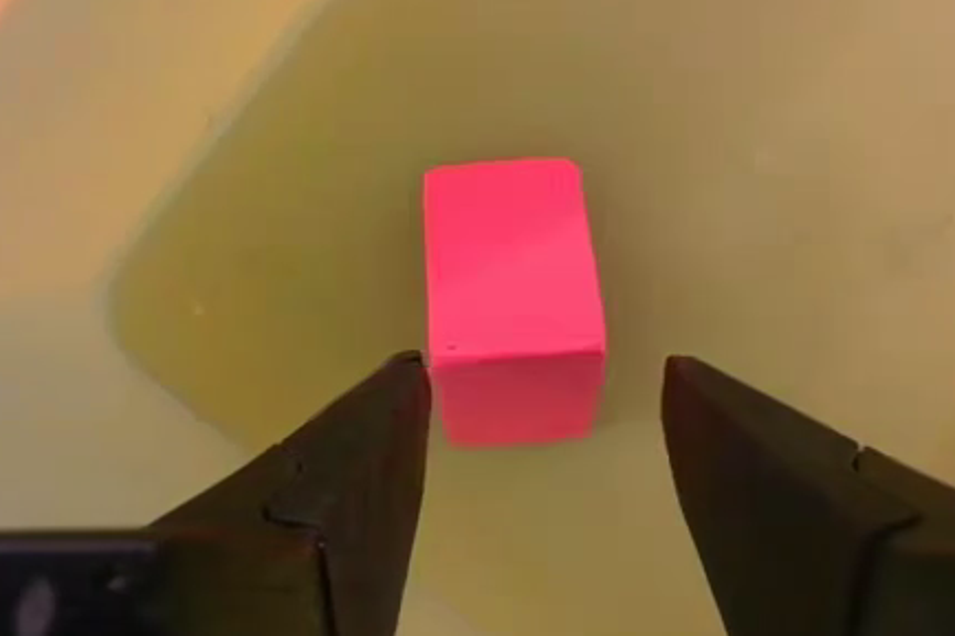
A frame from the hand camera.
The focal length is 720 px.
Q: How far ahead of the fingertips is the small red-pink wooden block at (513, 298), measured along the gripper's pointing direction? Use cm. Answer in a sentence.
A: Along the tool axis, the small red-pink wooden block at (513, 298) sits beyond the tool tip by 1.0 cm.
